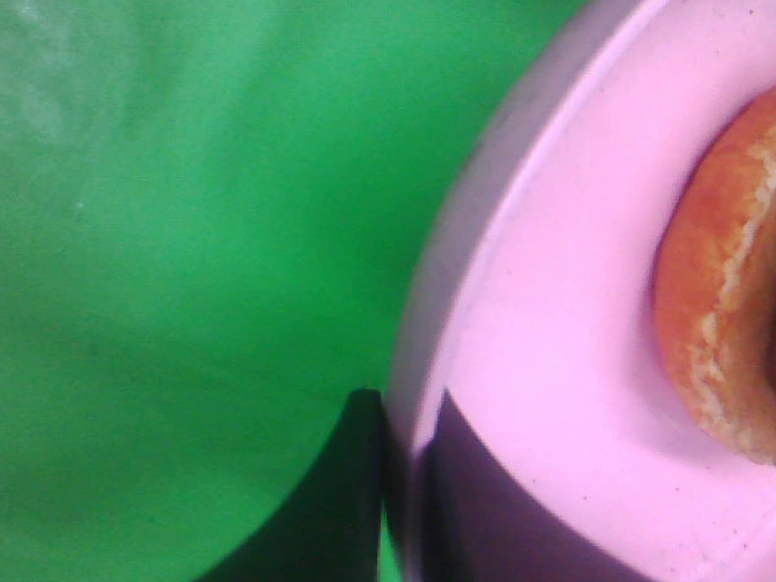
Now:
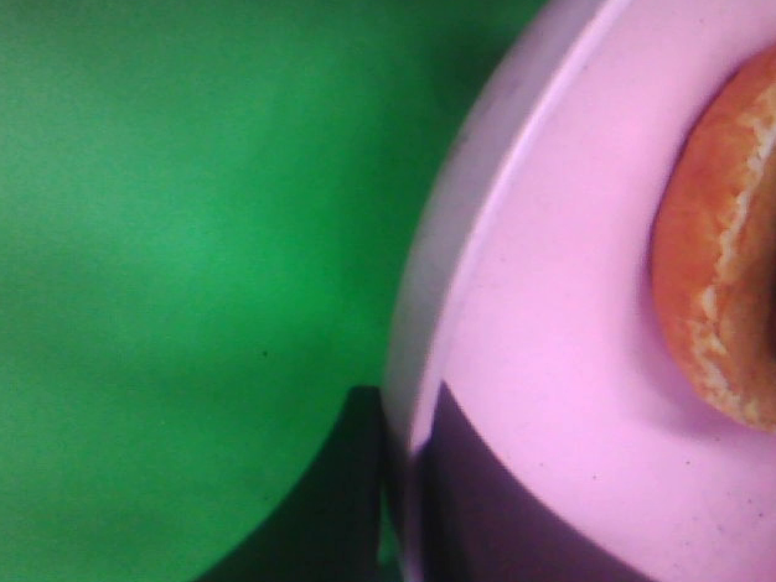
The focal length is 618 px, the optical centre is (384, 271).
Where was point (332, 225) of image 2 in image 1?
hidden
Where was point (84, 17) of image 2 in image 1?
out of view
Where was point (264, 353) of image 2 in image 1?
hidden
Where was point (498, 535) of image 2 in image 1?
on the gripper
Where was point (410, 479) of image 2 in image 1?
on the gripper
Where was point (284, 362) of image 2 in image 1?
hidden
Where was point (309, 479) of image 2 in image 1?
on the gripper
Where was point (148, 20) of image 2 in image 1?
out of view
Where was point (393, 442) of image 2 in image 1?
on the gripper
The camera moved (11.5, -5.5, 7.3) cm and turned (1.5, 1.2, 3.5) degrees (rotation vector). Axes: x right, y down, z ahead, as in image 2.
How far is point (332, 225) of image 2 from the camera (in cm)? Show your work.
Match in image 1: hidden, so can't triangulate
Depth by eye: about 21.8 cm
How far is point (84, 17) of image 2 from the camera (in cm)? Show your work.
Match in image 1: out of view, so can't triangulate
Depth by eye: about 16.8 cm
